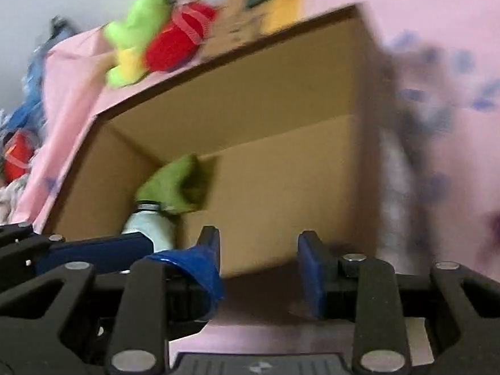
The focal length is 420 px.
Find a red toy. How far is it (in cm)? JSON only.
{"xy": [183, 34], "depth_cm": 68.5}
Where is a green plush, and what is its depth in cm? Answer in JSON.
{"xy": [129, 34], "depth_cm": 69.4}
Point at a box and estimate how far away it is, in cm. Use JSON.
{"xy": [284, 114], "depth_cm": 41.2}
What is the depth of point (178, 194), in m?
0.414
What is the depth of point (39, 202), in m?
0.698
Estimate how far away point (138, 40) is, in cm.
70.6
